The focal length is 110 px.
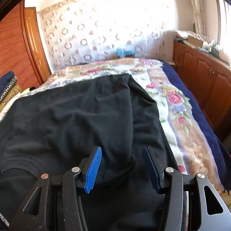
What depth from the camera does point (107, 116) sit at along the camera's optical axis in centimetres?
18.2

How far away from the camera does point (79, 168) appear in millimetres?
78

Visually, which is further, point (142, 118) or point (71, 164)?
point (142, 118)

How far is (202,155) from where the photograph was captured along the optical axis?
336 mm

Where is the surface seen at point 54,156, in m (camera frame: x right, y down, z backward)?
(-0.098, 0.063, -0.145)

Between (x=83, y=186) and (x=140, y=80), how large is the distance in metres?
0.83

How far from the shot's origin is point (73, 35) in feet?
4.69

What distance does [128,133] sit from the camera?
0.518 ft

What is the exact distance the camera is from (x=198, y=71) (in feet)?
3.06

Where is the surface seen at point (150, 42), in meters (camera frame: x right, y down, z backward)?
(0.536, -1.206, -1.460)

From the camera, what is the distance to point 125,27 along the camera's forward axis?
1.35m

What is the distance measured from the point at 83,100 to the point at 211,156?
1.756ft

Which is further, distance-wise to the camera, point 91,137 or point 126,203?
point 91,137

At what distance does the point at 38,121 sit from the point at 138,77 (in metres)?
0.81

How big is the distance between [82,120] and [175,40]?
199.3 centimetres

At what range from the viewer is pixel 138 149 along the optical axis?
146mm

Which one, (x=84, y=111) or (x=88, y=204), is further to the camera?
(x=84, y=111)
